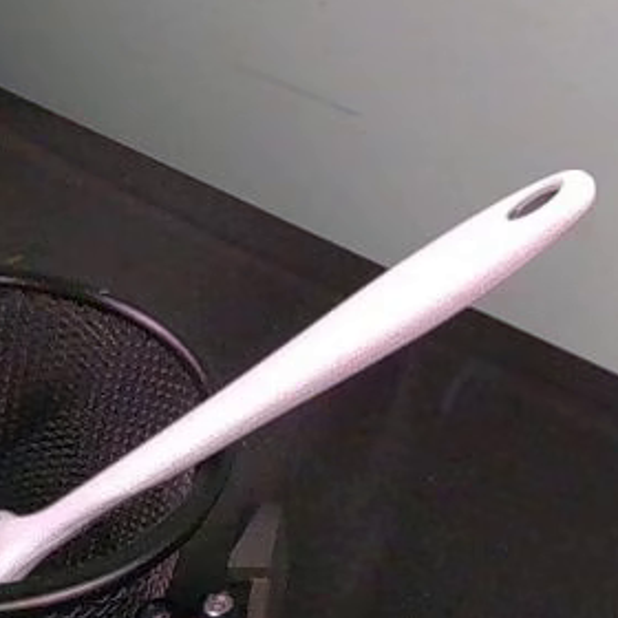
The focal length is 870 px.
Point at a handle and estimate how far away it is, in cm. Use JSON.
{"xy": [477, 254], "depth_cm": 15.2}
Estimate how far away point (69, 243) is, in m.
0.382
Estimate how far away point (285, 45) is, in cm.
75.9
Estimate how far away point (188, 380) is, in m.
0.191
